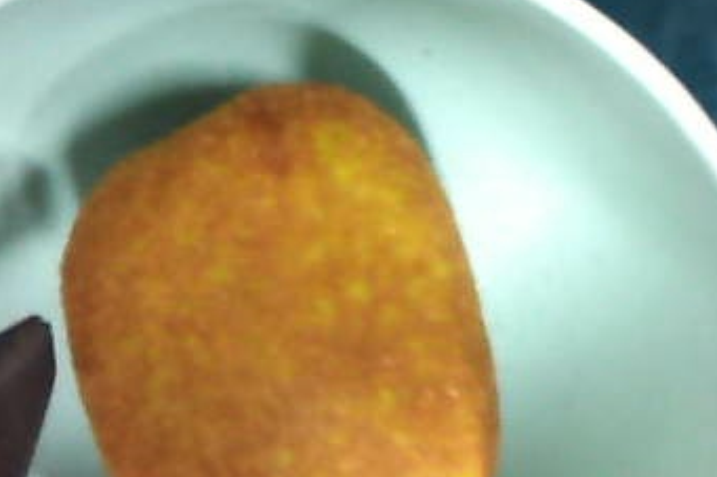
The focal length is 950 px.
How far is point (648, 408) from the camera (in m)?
0.133
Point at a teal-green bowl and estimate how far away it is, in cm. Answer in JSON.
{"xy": [646, 215], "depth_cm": 13.2}
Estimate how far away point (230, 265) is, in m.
0.121
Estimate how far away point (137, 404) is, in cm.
12.2
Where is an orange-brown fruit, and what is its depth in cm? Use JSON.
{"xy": [282, 341], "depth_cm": 12.0}
